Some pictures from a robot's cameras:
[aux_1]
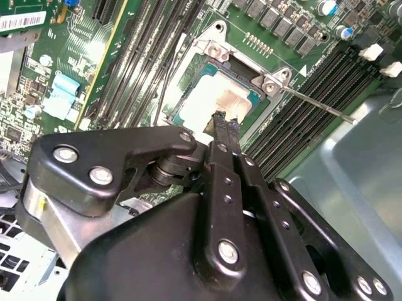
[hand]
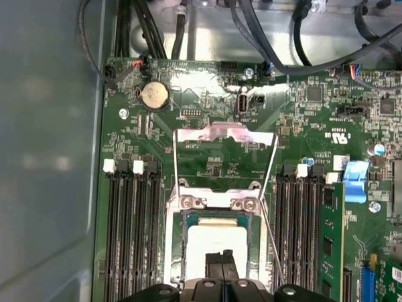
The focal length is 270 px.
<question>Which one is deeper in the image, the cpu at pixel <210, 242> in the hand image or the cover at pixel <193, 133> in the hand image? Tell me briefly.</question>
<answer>It would be the cpu.</answer>
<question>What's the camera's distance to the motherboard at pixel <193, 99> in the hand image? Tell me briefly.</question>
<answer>The camera is 205 mm from the motherboard at pixel <193, 99> in the hand image.</answer>
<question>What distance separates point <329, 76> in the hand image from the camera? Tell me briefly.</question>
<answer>Close to 206 mm.</answer>
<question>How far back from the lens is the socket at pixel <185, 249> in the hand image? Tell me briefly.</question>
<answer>Around 194 mm.</answer>
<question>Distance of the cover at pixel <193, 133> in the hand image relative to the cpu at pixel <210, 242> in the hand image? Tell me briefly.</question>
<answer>Roughly 83 mm in a straight line.</answer>
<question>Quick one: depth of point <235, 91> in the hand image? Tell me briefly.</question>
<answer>It's about 205 mm away.</answer>
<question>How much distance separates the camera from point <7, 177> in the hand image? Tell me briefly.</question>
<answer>Around 109 mm.</answer>
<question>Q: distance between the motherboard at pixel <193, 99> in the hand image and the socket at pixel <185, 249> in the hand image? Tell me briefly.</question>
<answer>Around 112 mm, point to point.</answer>
